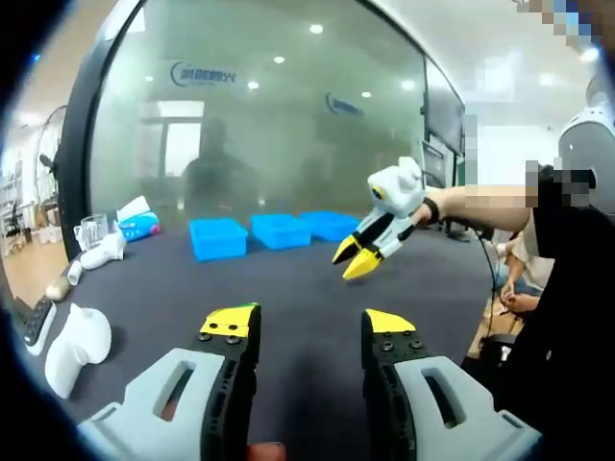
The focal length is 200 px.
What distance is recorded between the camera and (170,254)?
37.0 cm

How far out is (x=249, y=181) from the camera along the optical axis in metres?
0.675

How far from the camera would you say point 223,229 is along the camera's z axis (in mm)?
488

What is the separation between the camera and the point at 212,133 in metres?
0.559

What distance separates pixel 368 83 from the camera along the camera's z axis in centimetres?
86.6

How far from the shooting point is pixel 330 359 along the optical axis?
0.172 meters

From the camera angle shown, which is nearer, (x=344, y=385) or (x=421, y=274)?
(x=344, y=385)

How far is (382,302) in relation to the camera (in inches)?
10.95

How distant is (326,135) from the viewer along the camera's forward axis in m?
0.810

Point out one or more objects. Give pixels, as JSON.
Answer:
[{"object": "tissue pack", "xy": [137, 227]}]

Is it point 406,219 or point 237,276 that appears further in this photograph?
point 237,276

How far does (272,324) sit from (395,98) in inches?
51.61

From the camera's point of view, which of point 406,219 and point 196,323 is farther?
point 406,219

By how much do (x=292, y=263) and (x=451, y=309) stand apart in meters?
0.307

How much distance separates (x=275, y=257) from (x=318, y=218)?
29.3 centimetres

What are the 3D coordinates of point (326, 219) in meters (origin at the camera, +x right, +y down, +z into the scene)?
(0.039, -0.017, 0.692)

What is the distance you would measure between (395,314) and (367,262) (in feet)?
0.291

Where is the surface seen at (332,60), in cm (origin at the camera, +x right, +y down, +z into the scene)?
(8.0, -75.9, 72.2)
